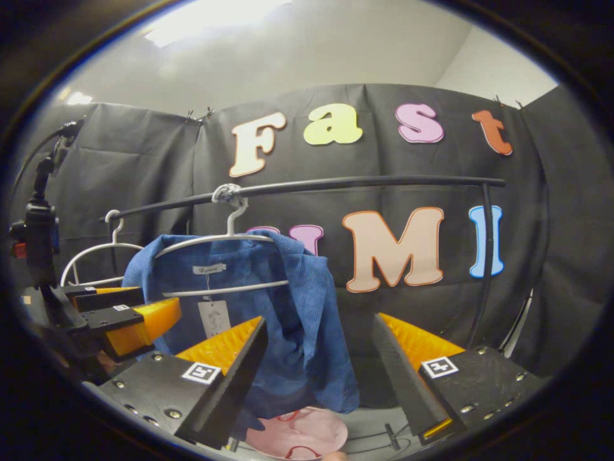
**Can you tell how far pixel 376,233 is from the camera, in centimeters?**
about 65.6 centimeters

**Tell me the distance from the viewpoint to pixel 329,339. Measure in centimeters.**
about 35.3 centimeters

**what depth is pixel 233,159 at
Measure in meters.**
about 0.874 meters

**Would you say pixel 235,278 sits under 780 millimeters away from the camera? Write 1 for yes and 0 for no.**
1

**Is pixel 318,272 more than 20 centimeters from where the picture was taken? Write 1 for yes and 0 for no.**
1

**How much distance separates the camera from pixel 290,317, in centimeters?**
about 36.9 centimeters

